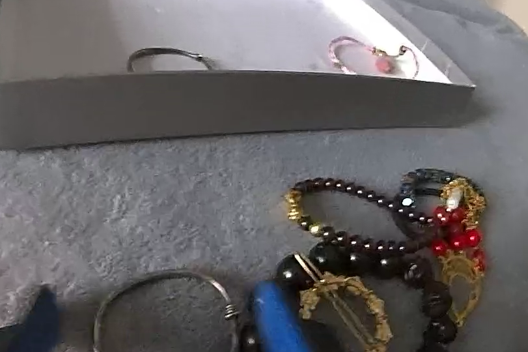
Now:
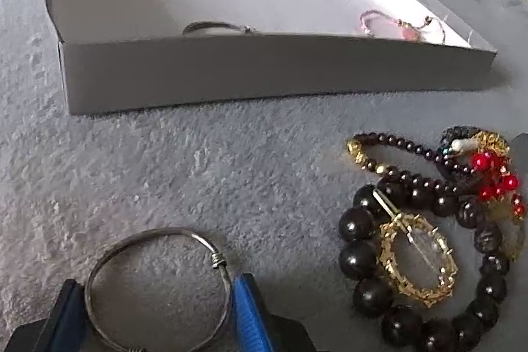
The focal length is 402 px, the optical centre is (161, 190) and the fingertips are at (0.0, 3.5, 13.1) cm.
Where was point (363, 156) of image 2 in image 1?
[298, 213]
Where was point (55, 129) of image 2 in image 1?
out of view
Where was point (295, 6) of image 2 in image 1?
[262, 30]
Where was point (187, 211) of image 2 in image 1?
[95, 262]
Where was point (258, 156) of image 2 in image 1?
[181, 203]
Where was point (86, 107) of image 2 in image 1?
[10, 143]
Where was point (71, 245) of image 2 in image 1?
out of view
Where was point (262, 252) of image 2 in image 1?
[170, 312]
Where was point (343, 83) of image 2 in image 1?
[293, 122]
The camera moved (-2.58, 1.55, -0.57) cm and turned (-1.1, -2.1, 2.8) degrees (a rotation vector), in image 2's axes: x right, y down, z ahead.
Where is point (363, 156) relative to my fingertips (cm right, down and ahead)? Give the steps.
In image 1: (298, 213)
Lens distortion: too large to triangulate
Depth: about 15.6 cm
Right of the camera: about 8.7 cm
Down from the camera: about -1.4 cm
Offset = (right, down, depth) - fingertips = (8.7, -1.4, 15.6) - (0.0, 3.5, 13.1) = (8.7, -4.9, 2.5) cm
Between the fingers? no
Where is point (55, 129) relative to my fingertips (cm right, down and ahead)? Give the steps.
In image 1: out of view, so can't triangulate
Depth: about 16.4 cm
Right of the camera: about -4.5 cm
Down from the camera: about -2.6 cm
Offset = (right, down, depth) - fingertips = (-4.5, -2.6, 16.4) - (0.0, 3.5, 13.1) = (-4.5, -6.1, 3.3) cm
Between the fingers? no
